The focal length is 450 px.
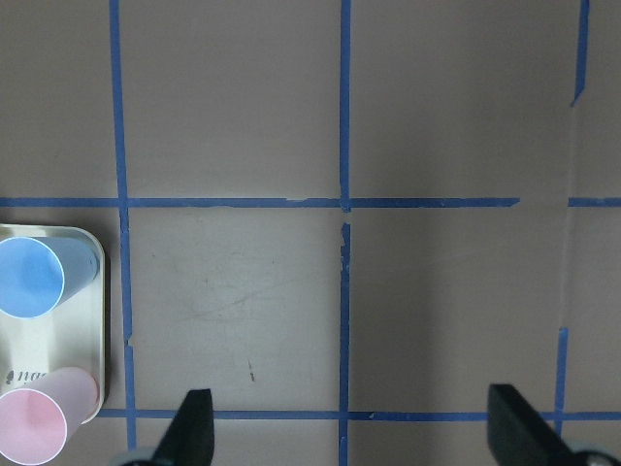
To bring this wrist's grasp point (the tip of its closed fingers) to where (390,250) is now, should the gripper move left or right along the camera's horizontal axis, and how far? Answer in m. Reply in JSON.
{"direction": "right", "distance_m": 0.072}

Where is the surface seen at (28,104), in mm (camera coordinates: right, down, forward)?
(-305, -140, 481)

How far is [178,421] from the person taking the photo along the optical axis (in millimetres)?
123

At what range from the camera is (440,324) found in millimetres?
497

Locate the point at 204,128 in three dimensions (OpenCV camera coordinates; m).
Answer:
(-0.116, -0.113, 0.480)

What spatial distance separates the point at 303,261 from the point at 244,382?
6.06 inches

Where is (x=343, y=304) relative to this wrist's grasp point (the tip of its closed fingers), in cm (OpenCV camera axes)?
(2.0, 1.9, 33.7)

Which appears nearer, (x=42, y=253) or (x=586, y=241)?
(x=42, y=253)

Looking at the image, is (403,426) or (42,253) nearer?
(42,253)

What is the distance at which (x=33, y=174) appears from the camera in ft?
1.601

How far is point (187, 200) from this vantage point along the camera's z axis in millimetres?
489

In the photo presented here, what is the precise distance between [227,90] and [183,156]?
3.31 inches

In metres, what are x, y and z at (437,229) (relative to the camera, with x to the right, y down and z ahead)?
(0.134, -0.006, 0.487)

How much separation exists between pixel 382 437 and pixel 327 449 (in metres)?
0.064

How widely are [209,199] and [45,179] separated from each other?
0.180 metres

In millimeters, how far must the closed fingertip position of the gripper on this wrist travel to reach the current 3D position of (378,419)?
385

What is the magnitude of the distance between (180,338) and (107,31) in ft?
1.109

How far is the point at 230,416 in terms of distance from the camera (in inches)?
20.15

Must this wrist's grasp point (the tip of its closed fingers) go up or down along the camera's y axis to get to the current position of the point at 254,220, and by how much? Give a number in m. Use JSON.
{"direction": "up", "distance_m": 0.073}

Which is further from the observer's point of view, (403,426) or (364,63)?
(403,426)

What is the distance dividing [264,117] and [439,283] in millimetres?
260

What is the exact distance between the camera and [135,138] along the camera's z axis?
483mm

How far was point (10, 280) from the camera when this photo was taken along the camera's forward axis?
1.393ft

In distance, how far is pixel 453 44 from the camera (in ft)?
1.534

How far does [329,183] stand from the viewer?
1.588 feet
